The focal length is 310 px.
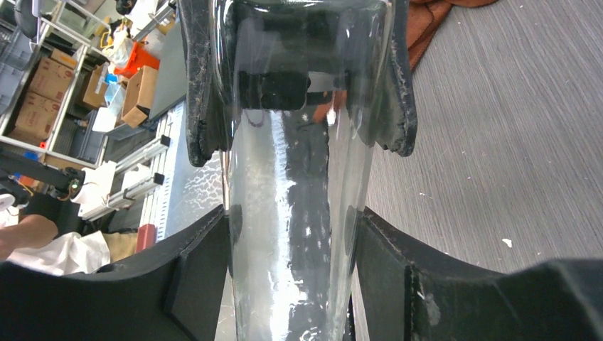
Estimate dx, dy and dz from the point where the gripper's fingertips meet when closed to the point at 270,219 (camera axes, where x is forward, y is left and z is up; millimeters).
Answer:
(-37, 7, 2)

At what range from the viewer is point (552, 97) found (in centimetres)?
34.3

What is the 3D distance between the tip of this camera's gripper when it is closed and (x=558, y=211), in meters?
0.31

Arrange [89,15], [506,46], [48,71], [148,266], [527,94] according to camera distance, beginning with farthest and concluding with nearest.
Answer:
[89,15], [48,71], [506,46], [527,94], [148,266]

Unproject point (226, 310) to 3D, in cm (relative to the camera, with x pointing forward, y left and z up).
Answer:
(53.1, 12.4, -23.6)

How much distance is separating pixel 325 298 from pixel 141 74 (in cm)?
322.0

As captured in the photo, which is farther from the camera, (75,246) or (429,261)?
(75,246)

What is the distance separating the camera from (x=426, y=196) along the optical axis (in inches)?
15.46

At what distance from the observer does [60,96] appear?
344.4cm

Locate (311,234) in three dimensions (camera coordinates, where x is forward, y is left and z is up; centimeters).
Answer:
(11.4, -0.5, -2.2)

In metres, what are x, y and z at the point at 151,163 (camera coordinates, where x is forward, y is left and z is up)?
(0.885, 0.424, 0.033)

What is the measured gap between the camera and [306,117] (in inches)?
3.85

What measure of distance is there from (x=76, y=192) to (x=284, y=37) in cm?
105.9

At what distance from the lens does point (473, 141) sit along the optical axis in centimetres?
37.9

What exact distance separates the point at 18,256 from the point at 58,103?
11.121ft

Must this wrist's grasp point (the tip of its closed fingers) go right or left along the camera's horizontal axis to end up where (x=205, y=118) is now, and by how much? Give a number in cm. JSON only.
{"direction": "left", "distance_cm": 2.4}

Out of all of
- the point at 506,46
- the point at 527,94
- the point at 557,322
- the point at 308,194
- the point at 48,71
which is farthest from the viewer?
the point at 48,71

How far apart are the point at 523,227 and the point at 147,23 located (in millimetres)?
1478

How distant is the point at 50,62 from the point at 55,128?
804 millimetres

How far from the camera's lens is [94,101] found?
3483 mm

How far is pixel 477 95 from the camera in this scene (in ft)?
1.30

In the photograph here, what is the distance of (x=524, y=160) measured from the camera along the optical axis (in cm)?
34.0

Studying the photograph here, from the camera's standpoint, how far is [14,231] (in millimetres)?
761

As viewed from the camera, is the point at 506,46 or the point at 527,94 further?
the point at 506,46

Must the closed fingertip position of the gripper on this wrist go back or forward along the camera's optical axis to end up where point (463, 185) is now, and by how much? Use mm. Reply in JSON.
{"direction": "forward", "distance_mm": 221}

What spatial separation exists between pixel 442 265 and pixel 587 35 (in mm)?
432

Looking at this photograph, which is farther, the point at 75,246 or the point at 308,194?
the point at 75,246
